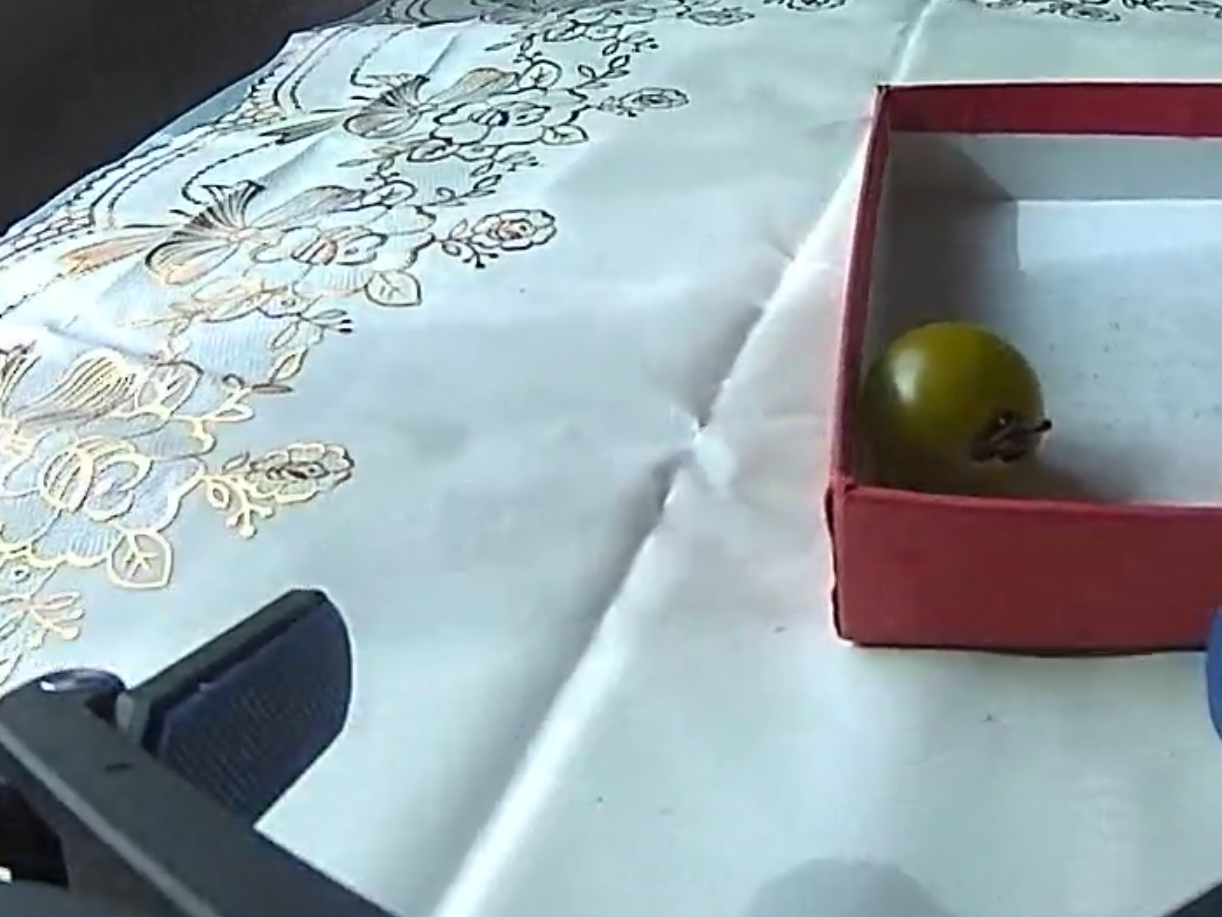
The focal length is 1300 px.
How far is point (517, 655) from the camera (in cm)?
21.9
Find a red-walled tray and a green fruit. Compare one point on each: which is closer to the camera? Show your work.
Red-walled tray: pixel (1189, 248), depth ~ 33.1 cm
Green fruit: pixel (948, 406), depth ~ 23.1 cm
Comparison: 23.1 < 33.1
Answer: green fruit
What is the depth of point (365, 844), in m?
0.180
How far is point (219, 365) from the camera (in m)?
0.312
